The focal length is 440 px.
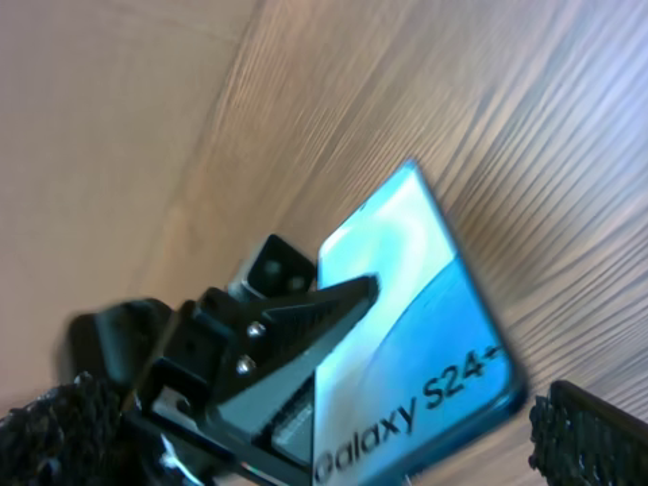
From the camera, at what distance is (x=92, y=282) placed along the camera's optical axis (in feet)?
2.043

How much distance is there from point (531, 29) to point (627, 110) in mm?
84

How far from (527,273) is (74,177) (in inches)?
18.00

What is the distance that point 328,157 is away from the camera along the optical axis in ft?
1.374

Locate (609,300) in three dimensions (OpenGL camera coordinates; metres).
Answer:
(0.188, -0.038, -0.283)

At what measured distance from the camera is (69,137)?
437 mm

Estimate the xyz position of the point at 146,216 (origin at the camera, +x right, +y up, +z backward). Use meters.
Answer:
(-0.236, 0.035, -0.587)

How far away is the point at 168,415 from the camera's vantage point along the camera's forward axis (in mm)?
184

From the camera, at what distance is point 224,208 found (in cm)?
52.7

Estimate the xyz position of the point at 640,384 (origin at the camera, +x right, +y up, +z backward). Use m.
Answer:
(0.205, -0.091, -0.277)

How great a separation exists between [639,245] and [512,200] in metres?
0.083

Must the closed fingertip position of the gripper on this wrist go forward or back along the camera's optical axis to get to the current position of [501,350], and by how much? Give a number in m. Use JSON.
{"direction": "forward", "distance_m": 0.023}

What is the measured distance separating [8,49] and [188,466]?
1.156ft

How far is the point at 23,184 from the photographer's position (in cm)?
44.7

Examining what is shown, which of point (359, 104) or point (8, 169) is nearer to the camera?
point (359, 104)

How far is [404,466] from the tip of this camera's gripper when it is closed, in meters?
0.043

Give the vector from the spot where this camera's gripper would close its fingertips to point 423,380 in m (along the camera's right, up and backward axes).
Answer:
(0.029, -0.007, -0.038)

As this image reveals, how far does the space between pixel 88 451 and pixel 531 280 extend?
0.985 feet

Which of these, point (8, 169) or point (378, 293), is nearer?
point (378, 293)

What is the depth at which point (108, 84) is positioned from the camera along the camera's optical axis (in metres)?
0.421

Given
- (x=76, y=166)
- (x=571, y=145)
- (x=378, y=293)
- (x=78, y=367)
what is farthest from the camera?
(x=76, y=166)

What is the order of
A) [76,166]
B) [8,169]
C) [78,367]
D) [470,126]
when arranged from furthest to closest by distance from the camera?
[76,166] → [8,169] → [470,126] → [78,367]

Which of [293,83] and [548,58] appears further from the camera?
[293,83]

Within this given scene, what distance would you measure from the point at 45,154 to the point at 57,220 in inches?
3.81

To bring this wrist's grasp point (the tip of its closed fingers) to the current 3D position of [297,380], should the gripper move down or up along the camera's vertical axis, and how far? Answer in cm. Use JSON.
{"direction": "down", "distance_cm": 2.1}

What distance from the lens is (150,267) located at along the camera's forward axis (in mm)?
654

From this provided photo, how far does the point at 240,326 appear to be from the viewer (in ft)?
0.674
